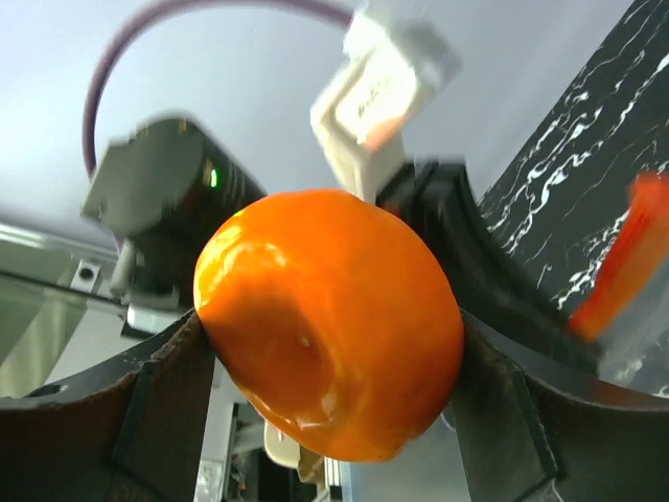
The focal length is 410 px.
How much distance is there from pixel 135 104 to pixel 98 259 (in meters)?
0.30

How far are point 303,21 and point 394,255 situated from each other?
542 millimetres

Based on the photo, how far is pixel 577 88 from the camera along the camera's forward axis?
0.53m

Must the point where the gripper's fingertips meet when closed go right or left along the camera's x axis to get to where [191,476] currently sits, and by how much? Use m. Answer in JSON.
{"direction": "left", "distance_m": 0.036}

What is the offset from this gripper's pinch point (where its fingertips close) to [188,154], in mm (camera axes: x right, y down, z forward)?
(-56, -58, 8)

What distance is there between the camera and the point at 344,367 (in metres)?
0.10

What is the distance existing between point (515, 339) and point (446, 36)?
0.51 m

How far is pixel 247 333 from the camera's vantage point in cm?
11.1

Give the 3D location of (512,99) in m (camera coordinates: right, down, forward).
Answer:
(0.265, -0.236, 0.618)

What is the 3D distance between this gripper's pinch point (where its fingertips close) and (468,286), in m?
0.07

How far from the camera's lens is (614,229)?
1.405ft

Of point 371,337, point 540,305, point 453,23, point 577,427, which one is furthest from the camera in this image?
point 453,23

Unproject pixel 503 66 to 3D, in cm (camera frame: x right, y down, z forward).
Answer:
(23.8, -27.3, 58.6)

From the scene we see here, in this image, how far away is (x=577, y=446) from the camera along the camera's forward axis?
0.06 m

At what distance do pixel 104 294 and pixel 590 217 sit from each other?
0.78m

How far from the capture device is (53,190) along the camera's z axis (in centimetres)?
67.1

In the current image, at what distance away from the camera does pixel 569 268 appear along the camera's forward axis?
18.41 inches

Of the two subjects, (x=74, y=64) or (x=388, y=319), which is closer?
(x=388, y=319)

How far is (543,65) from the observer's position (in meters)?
0.59

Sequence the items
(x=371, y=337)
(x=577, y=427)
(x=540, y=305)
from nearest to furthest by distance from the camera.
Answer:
(x=577, y=427) → (x=371, y=337) → (x=540, y=305)

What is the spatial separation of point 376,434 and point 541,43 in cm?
63.9

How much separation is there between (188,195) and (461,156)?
0.60m

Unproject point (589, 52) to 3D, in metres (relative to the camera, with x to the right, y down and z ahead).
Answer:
(0.328, -0.266, 0.530)

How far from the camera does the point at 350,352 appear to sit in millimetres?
97

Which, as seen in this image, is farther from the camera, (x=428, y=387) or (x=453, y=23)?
(x=453, y=23)

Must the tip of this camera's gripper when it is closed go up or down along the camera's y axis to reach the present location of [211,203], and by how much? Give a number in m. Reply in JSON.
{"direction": "up", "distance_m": 0.040}

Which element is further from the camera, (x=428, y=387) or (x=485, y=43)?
(x=485, y=43)
